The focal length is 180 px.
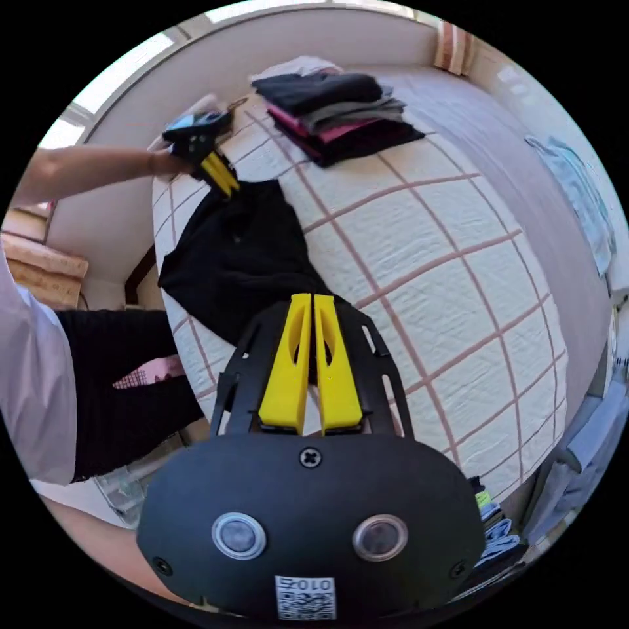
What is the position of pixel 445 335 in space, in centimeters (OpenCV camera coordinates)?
(22.2, 2.5, 26.6)

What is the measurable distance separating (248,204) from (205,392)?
1.373 feet

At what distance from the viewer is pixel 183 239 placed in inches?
14.44

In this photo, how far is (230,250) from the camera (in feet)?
1.077

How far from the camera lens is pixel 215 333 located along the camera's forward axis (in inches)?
13.40

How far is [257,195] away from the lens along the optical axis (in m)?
0.323

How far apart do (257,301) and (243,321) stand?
4.7 centimetres

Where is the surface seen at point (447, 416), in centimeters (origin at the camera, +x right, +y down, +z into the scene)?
(24.2, 17.4, 25.6)

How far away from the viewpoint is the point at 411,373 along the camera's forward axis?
10.81 inches

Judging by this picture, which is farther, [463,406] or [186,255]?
[186,255]

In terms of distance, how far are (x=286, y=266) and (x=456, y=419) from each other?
423 millimetres

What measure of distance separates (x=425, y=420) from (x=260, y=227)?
0.475 m

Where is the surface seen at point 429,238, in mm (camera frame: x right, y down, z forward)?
(207, -149, 274)

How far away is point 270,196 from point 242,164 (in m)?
0.200

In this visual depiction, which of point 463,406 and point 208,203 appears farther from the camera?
point 208,203

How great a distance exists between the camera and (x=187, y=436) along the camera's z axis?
92.9 centimetres

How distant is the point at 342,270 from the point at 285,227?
136mm

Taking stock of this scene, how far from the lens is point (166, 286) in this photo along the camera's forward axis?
1.177 ft

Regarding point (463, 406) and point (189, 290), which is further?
point (189, 290)

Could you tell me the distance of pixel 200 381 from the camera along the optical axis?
14.00 inches

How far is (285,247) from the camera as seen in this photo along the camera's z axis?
0.313 meters
